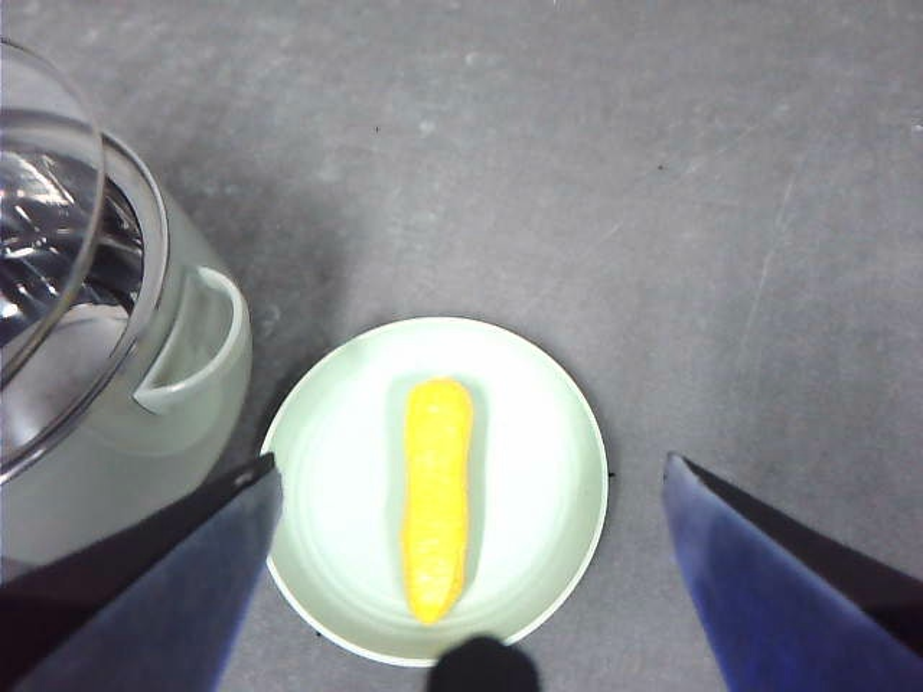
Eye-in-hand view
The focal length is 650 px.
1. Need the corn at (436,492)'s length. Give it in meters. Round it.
0.13
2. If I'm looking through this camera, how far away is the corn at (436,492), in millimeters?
350
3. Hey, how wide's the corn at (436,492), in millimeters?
35
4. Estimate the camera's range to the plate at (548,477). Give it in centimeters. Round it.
39
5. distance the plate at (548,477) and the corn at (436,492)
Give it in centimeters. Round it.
7
